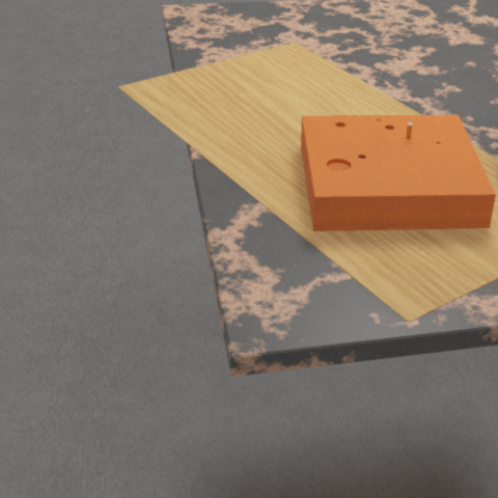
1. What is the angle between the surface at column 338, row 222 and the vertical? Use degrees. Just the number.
0
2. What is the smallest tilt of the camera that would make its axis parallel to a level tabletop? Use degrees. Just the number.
36
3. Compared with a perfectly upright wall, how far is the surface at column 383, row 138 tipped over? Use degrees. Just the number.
90
